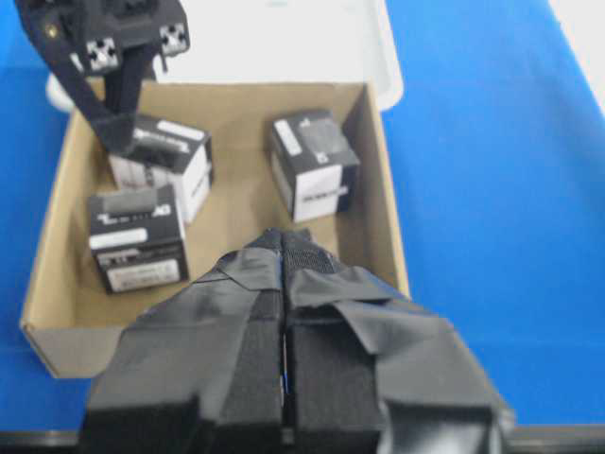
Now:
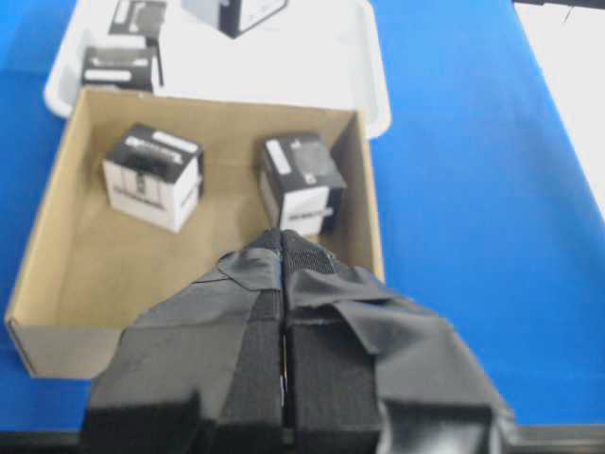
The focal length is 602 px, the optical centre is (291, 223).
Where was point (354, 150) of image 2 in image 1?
[366, 125]
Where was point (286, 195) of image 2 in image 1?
[299, 176]
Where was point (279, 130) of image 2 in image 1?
[287, 108]
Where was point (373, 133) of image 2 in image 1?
[386, 105]
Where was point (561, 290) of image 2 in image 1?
[592, 255]
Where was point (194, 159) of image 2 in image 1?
[201, 147]
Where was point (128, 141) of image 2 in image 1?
[133, 133]
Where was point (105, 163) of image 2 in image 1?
[111, 157]
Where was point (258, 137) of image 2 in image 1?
[266, 118]
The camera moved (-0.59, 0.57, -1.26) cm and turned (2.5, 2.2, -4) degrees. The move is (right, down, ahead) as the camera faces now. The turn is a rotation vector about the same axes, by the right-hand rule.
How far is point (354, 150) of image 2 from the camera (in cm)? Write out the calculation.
Match in image 1: (366, 125)
Lens distortion: small
Without the rotation = (366, 125) rotated by (-2.5, -2.2, 4) degrees = (348, 157)
Shift in y = 157 - 150 = 7 px, too small to triangulate
Depth by eye: about 45.7 cm
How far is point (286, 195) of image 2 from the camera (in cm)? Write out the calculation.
Match in image 1: (299, 176)
Lens distortion: small
Without the rotation = (299, 176) rotated by (-2.5, -2.2, 4) degrees = (278, 202)
Shift in x = 278 - 286 = -8 px, too small to triangulate
Depth by eye: about 41.9 cm
